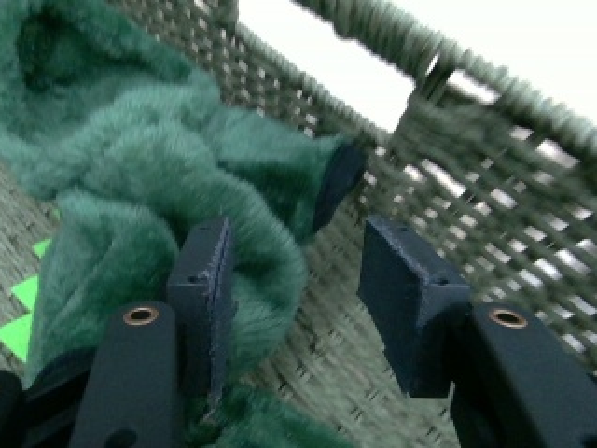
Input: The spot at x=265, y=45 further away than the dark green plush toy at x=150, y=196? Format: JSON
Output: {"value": true}
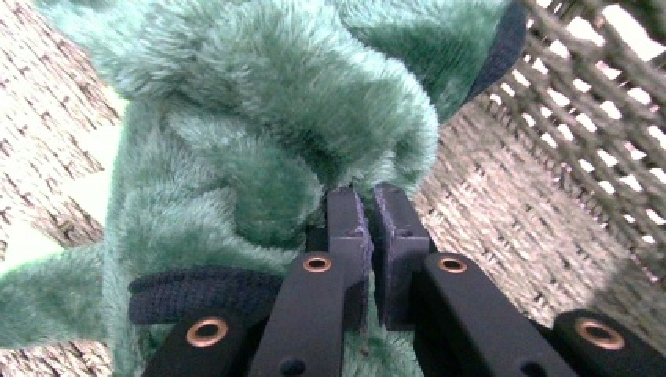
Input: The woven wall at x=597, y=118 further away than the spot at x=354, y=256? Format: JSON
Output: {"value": true}
